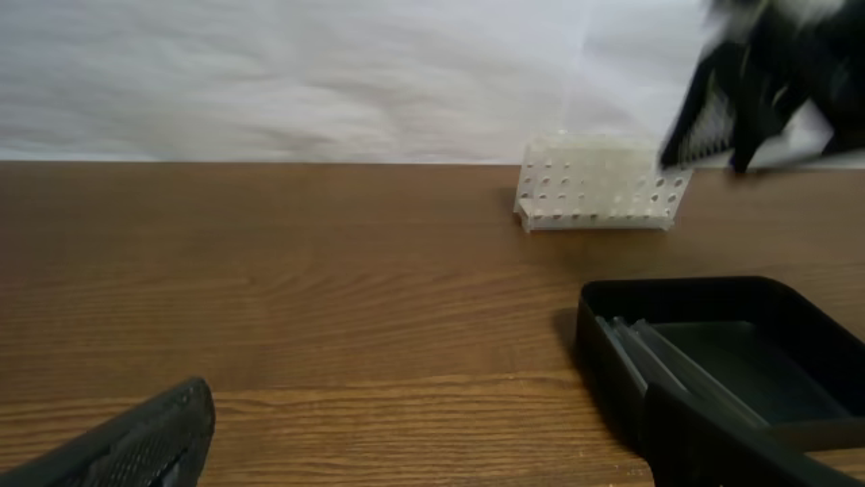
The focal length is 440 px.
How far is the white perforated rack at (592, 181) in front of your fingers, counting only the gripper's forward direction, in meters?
approximately 0.373m
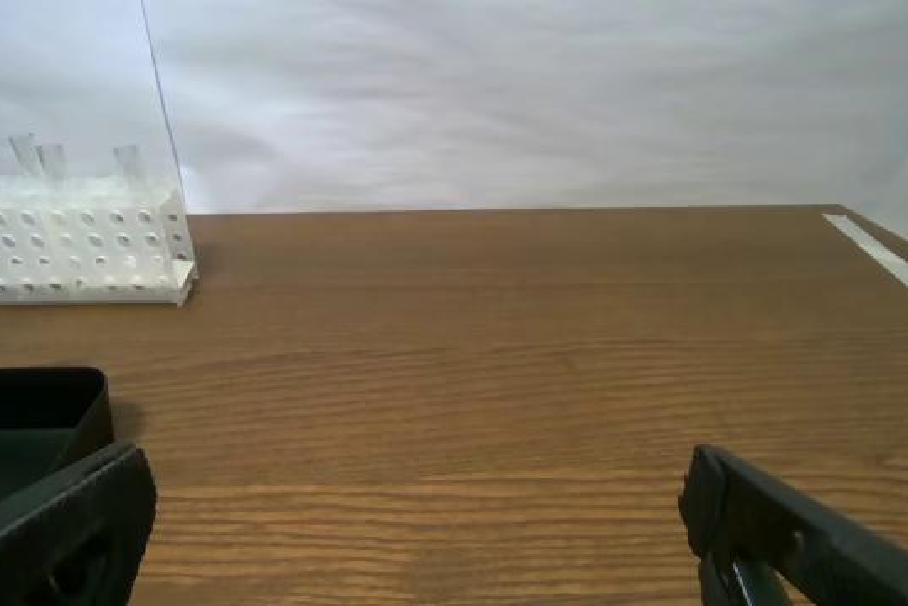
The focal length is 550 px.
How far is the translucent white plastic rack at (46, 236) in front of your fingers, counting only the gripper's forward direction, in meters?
approximately 0.291m
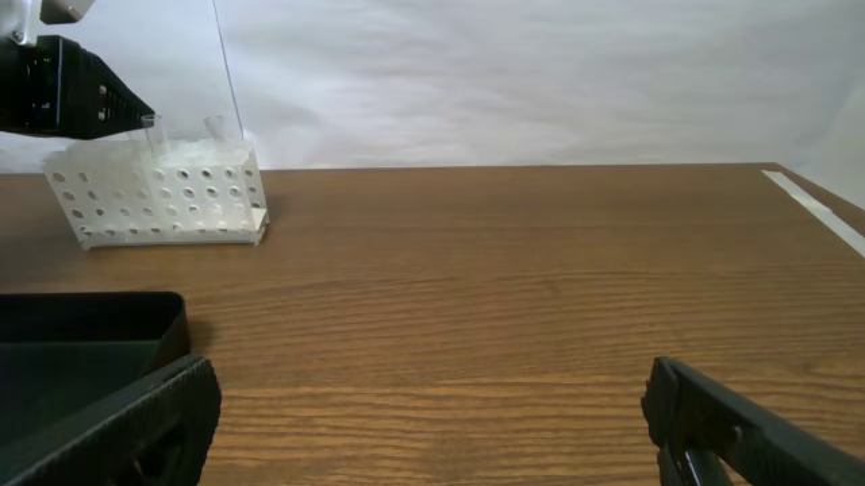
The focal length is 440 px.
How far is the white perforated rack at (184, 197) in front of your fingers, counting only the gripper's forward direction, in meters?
approximately 0.296m
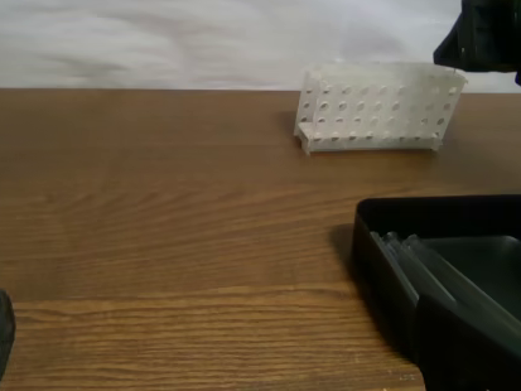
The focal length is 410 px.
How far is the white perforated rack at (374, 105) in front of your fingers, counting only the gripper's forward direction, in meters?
approximately 0.373m
